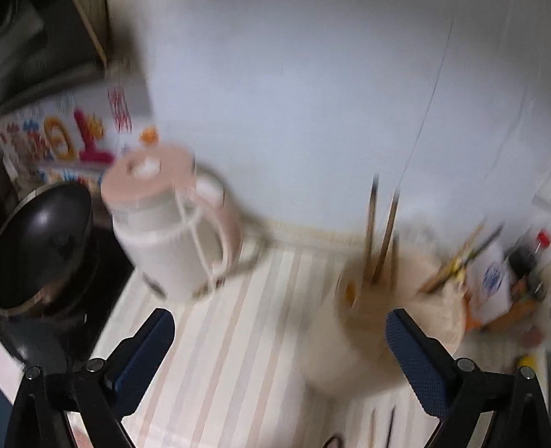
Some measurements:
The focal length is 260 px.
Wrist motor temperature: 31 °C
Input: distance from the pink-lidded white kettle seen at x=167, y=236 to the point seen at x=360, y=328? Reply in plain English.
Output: My estimate is 0.234 meters.
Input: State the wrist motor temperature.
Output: 31 °C
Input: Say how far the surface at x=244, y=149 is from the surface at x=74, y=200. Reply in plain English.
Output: That's roughly 0.358 meters.
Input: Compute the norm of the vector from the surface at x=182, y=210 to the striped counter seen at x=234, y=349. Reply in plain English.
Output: Roughly 0.224 meters in a straight line.
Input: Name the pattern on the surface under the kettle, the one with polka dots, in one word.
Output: Stripes
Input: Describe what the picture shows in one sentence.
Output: A gripper's two dark fingertips reach over a striped kitchen surface holding a white kettle with a pink lid, a cream container with sticks in it, and a black pan off to the left.
